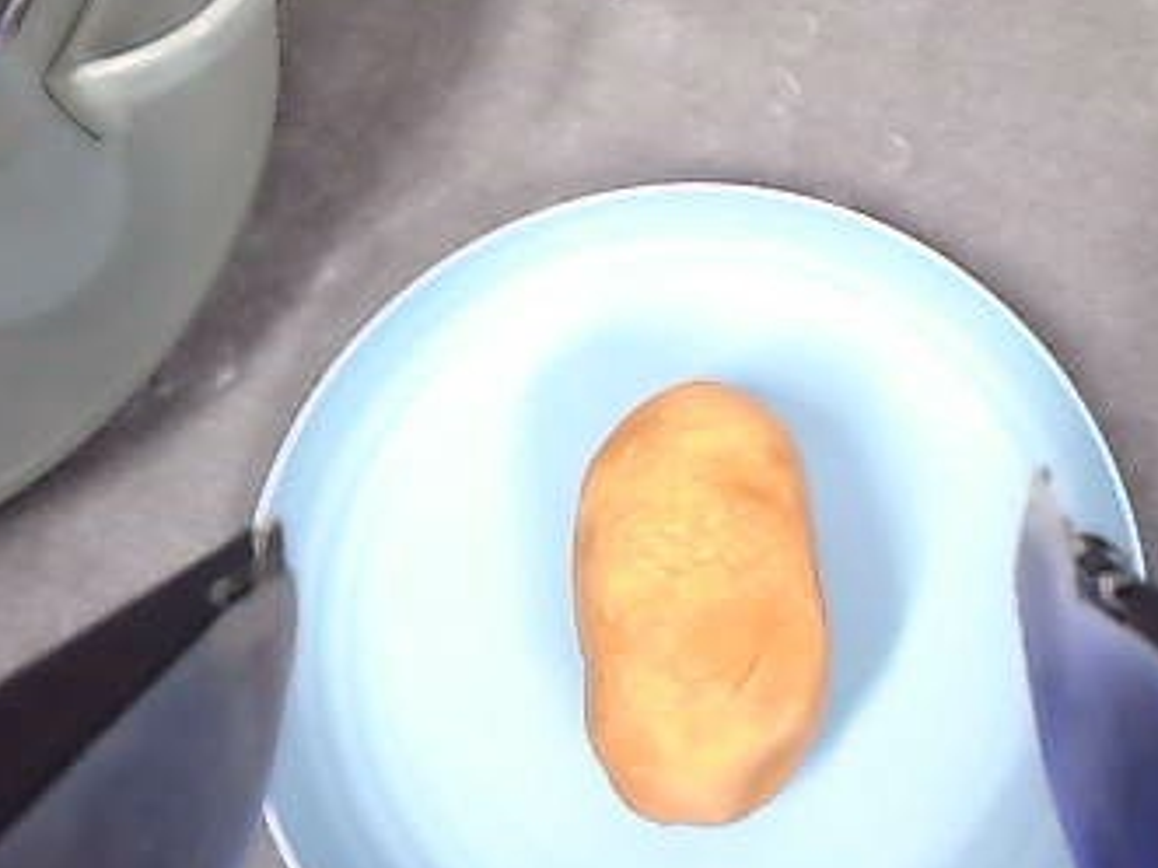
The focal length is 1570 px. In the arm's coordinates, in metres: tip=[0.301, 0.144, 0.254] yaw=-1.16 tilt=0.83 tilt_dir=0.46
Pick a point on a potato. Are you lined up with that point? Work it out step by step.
Potato: pixel (704, 603)
Where the gripper would land if lowered vertically: (711, 837)
Offset right in the picture ≈ 0.000 m
Offset up in the picture ≈ 0.040 m
Picture right, in the arm's axes = (cos(yaw), sin(yaw)) = (cos(-1.16), sin(-1.16)) = (0.399, -0.917)
Picture up, in the arm's axes = (-sin(yaw), cos(yaw)) = (0.917, 0.399)
Move = offset right * picture right + offset up * picture up = 0.000 * (0.399, -0.917) + 0.040 * (0.917, 0.399) = (0.037, 0.016) m
Target = tip + move = (0.301, 0.144) + (0.037, 0.016) = (0.338, 0.160) m
Length of the move = sqrt(0.037^2 + 0.016^2) = 0.040 m
Lined up (within 0.02 m)? 0.040 >= 0.02, so no
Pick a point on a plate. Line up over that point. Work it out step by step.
Plate: pixel (428, 579)
Where the gripper would land if lowered vertically: (711, 837)
Offset right in the picture ≈ -0.066 m
Offset up in the picture ≈ 0.059 m
Picture right, in the arm's axes = (cos(yaw), sin(yaw)) = (cos(-1.16), sin(-1.16)) = (0.399, -0.917)
Picture up, in the arm's axes = (-sin(yaw), cos(yaw)) = (0.917, 0.399)
Move = offset right * picture right + offset up * picture up = -0.066 * (0.399, -0.917) + 0.059 * (0.917, 0.399) = (0.028, 0.084) m
Target = tip + move = (0.301, 0.144) + (0.028, 0.084) = (0.329, 0.228) m
Length of the move = sqrt(0.028^2 + 0.084^2) = 0.089 m
Lined up to begin with (within 0.02 m)? 0.089 >= 0.02, so no
